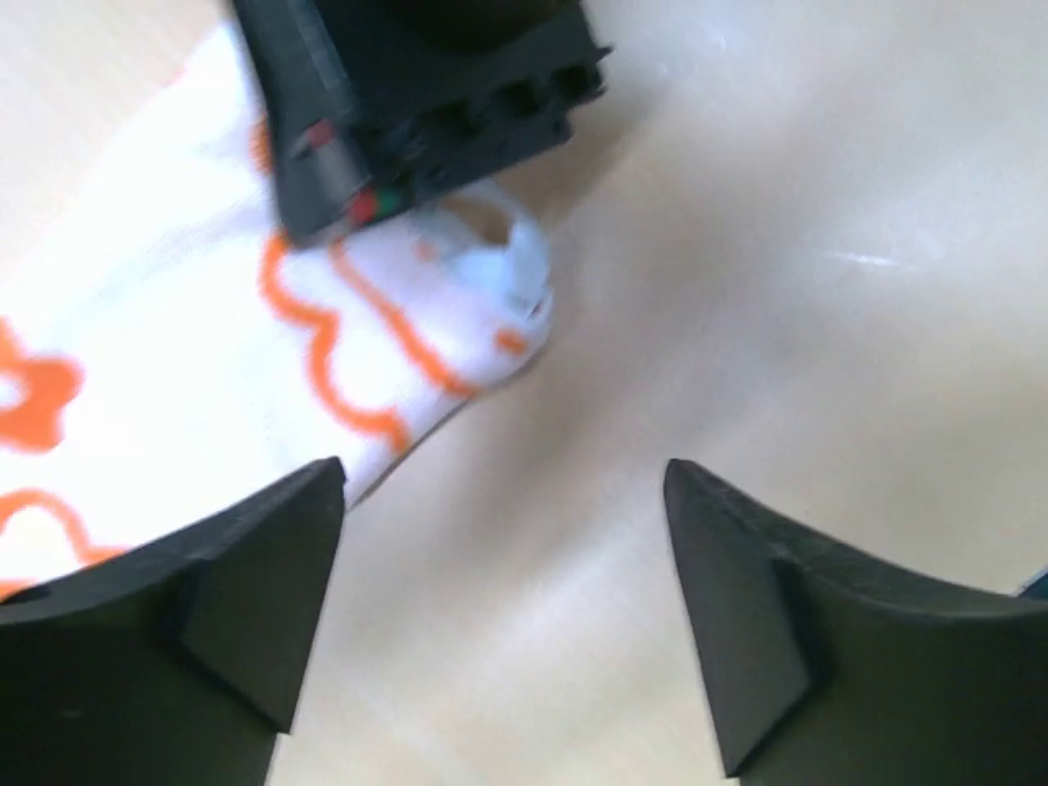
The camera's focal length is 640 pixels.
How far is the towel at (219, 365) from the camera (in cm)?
22.7
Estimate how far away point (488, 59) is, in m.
0.131
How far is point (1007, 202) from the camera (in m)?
0.213
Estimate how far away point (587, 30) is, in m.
0.147
